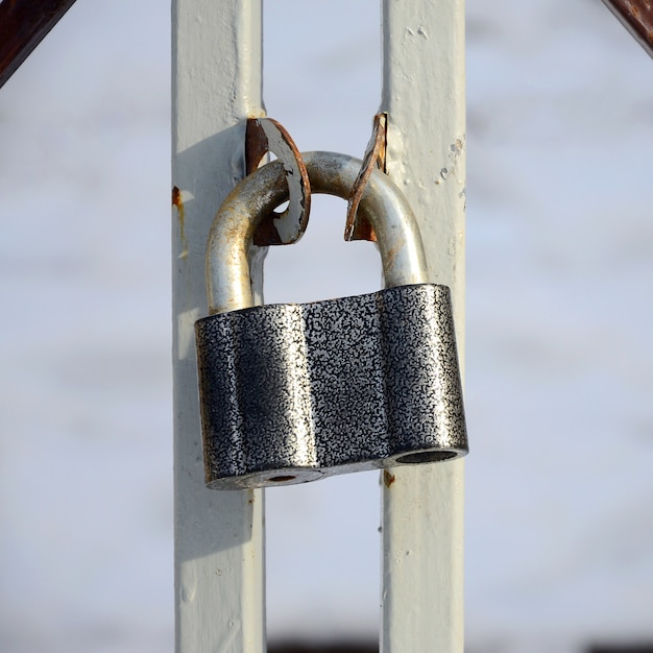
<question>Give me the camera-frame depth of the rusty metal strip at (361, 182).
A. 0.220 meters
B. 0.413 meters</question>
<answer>B.</answer>
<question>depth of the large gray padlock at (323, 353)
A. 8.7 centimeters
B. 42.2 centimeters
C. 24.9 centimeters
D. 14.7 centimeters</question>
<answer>B.</answer>
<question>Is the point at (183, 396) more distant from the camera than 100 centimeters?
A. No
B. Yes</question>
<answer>A.</answer>
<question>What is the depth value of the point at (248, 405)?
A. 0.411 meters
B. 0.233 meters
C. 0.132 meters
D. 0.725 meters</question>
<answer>A.</answer>
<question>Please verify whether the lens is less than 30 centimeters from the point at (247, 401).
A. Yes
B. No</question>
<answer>B.</answer>
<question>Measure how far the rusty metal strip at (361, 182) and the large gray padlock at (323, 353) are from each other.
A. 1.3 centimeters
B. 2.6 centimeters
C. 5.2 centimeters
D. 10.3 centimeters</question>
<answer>C.</answer>
